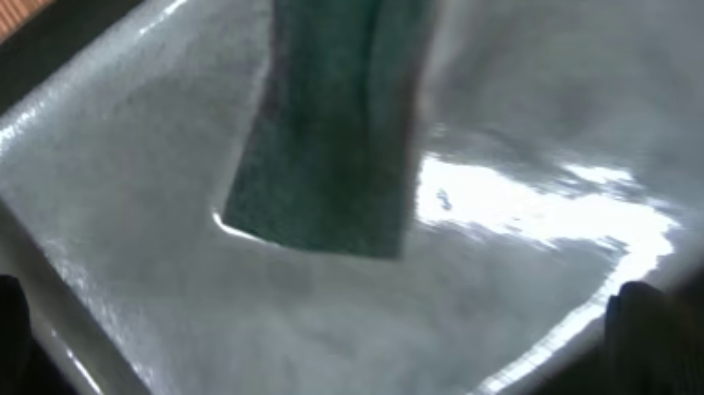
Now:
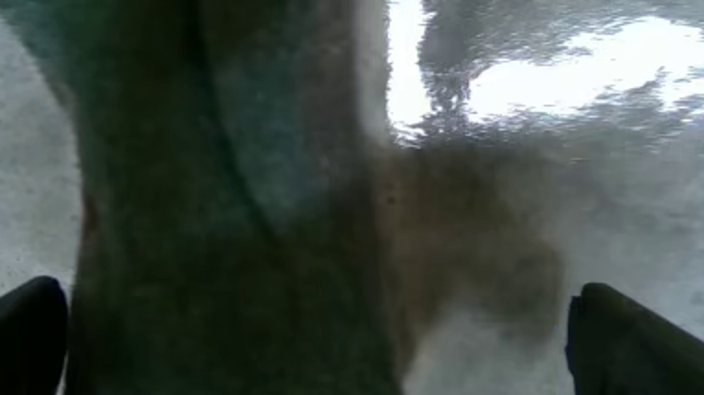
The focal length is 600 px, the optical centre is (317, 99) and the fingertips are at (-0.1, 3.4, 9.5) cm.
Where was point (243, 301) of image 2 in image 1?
[346, 153]
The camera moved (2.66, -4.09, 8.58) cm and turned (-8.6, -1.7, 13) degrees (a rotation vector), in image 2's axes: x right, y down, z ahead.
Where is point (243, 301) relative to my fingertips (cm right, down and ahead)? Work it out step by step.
In image 1: (346, 153)
Lens distortion: small
Without the rotation = (346, 153) rotated by (8.6, 1.7, -13) degrees = (365, 54)
Disparity in y = 54 - 301 = -247 px
Pixels from centre = 54 - 99 = -45 px
Depth = (focal length * move down - pixels from centre * move ahead) / disparity = (600 * (-4.09) - (-45) * 8.58) / (-247) = (-2454 - (-386.1)) / (-247) = -2067.9 / (-247) = 8.4 cm
Right of the camera = (x - centre x) * depth / focal length = (243 - 317) * 8.4 / 600 = -1.0 cm
Down from the camera = (y - centre y) * depth / focal length = (301 - 99) * 8.4 / 600 = 2.8 cm
Offset = (right, down, depth) - fingertips = (-1.0, 2.8, 8.4) - (-0.1, 3.4, 9.5) = (-0.9, -0.6, -1.1) cm
Between the fingers? yes
